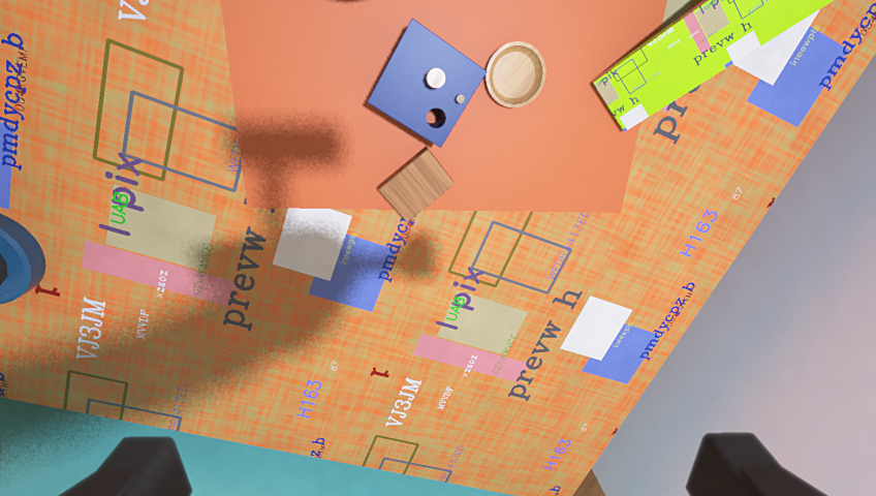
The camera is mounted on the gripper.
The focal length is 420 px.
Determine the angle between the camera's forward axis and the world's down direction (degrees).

23

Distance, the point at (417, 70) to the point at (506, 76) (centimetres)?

9.4

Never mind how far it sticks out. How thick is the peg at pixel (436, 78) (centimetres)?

1.4

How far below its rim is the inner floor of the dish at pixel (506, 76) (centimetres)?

0.7

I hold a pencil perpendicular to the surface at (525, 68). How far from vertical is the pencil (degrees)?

0

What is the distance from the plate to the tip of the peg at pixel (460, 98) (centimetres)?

0.8

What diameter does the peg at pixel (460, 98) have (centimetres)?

0.6

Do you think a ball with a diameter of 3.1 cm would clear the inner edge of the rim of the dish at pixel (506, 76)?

Yes.

